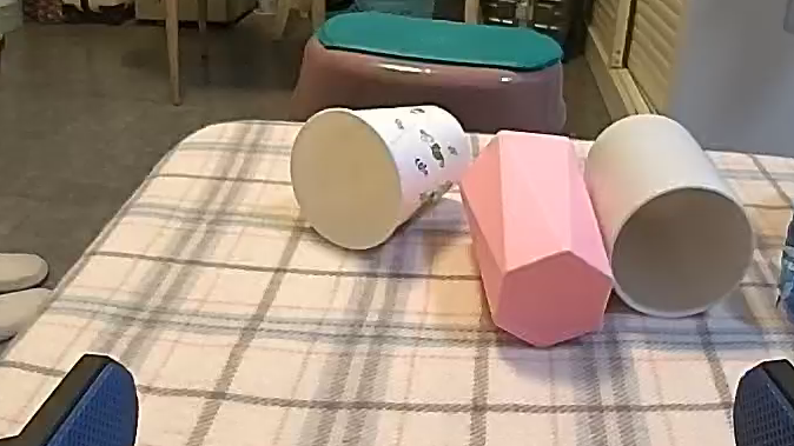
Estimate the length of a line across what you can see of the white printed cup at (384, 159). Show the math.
Real size ≈ 6.5 cm
Edge pixels: (382, 108), (388, 240)
Size in pixels = sqrt((388 - 382)^2 + (240 - 108)^2) = 132 px
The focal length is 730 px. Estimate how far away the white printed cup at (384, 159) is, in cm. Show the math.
Distance = focal length * real size / size in pixels = 730 * 6.5 / 132 = 35.9 cm
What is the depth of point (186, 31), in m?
2.48
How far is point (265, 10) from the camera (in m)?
2.76
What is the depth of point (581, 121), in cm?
198.1
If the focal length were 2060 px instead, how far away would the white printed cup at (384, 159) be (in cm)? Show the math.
Distance = focal length * real size / size in pixels = 2060 * 6.5 / 132 = 101.4 cm
